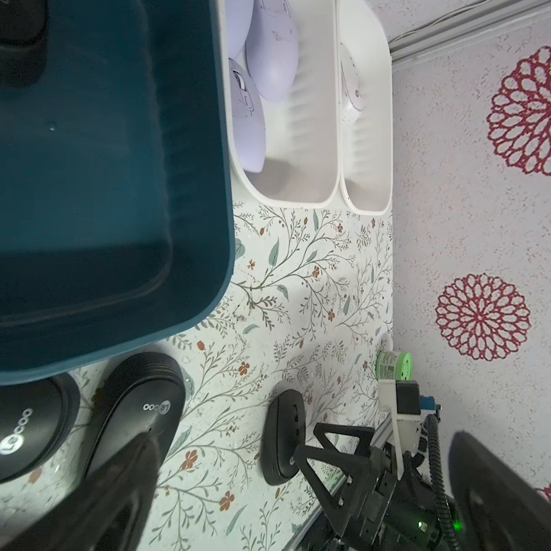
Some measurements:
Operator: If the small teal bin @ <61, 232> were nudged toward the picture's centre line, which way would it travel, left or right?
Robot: right
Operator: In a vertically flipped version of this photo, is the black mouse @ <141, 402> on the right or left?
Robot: left
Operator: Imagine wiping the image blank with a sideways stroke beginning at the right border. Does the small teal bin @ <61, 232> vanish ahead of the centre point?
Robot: no
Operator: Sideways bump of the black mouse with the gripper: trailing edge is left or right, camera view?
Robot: right
